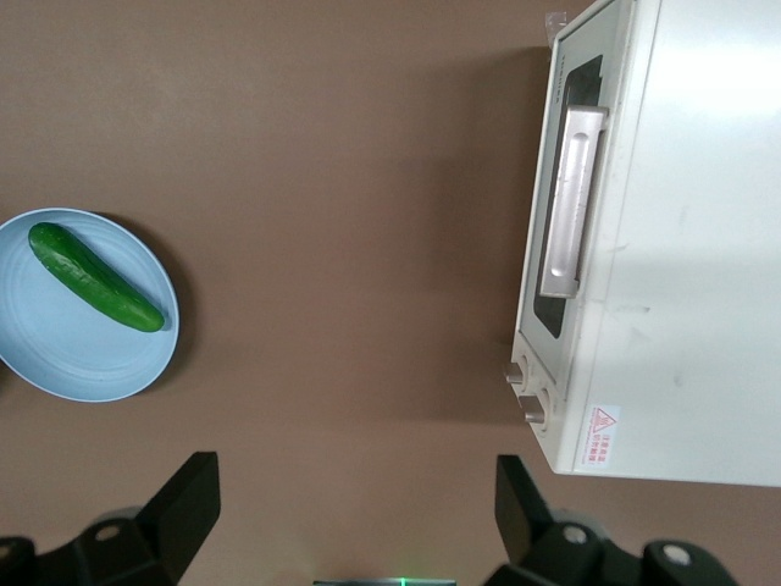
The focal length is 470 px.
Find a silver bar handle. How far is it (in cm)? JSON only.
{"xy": [583, 121], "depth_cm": 31.3}
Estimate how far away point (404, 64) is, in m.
0.478
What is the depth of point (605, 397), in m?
0.350
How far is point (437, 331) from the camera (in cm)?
55.3
